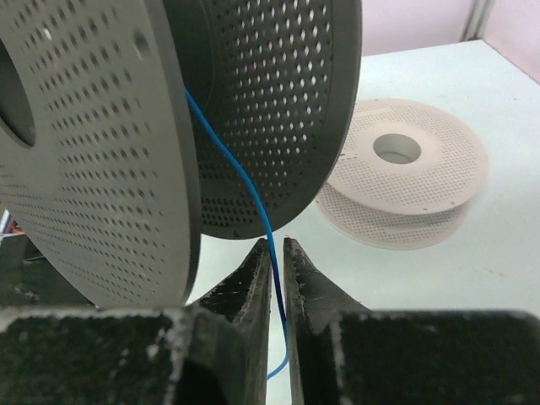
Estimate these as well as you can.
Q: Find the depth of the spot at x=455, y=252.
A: roughly 15.6 inches
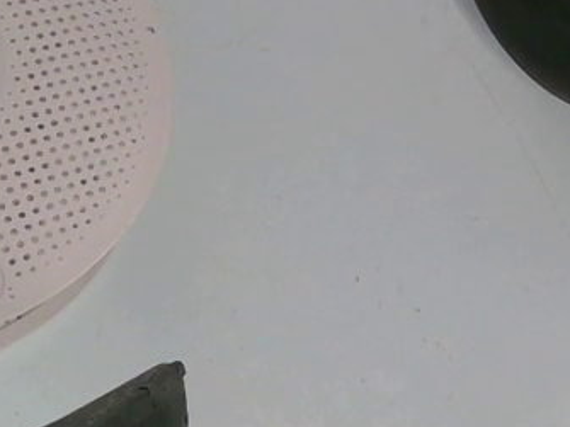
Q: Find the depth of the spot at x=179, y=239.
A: roughly 13.8 inches
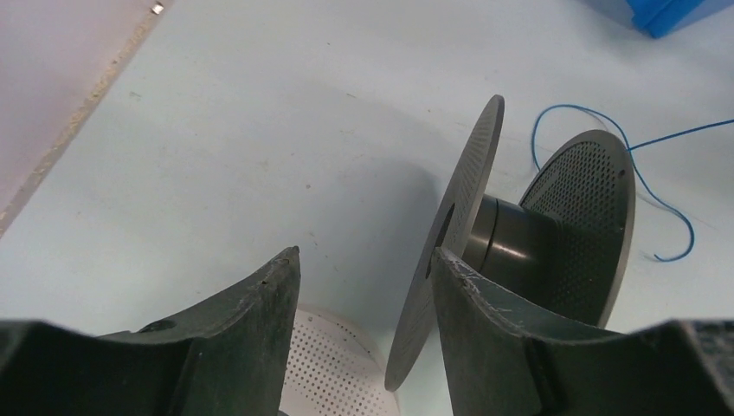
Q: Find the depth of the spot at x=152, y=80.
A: roughly 15.8 inches
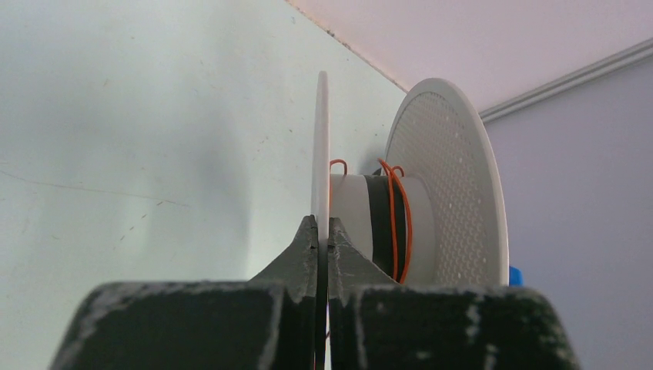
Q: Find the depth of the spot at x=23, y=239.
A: roughly 9.6 inches
